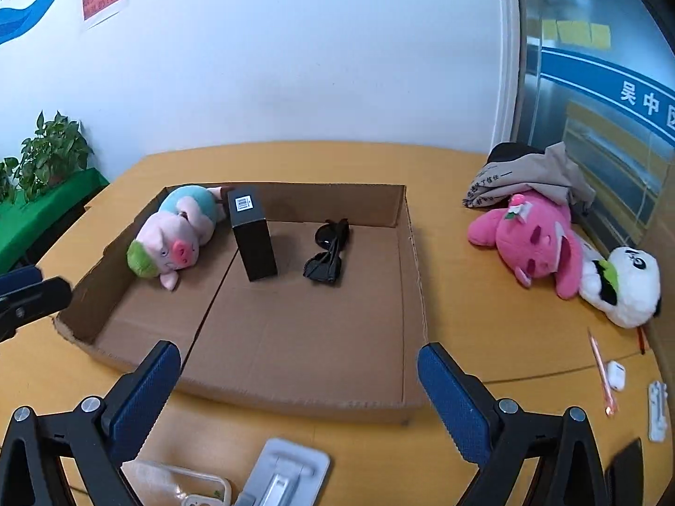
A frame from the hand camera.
In terms of distance to the camera, which is greater: the grey phone stand located at column 280, row 494 or the pink pig plush located at column 172, row 236? Use a full sentence.
Of the grey phone stand located at column 280, row 494 and the pink pig plush located at column 172, row 236, the camera is farther from the pink pig plush.

Please, the length of the upright black box located at column 252, row 234? Report lengths in inches. Use a full sentence.
The estimated length of the upright black box located at column 252, row 234 is 5.5 in.

From this photo, how wide is the upright black box located at column 252, row 234? Report lengths in inches. Use a full sentence.
In reality, the upright black box located at column 252, row 234 is 1.7 in wide.

Please estimate how far the grey phone stand located at column 280, row 494 lies from the pink pig plush located at column 172, row 236. Report lengths in inches. Use a full sentence.
In the real scene, the grey phone stand located at column 280, row 494 and the pink pig plush located at column 172, row 236 are separated by 13.6 in, point to point.

Find the depth of the upright black box located at column 252, row 234. Report lengths in inches. Use a full sentence.
The range from the camera to the upright black box located at column 252, row 234 is 14.0 in.

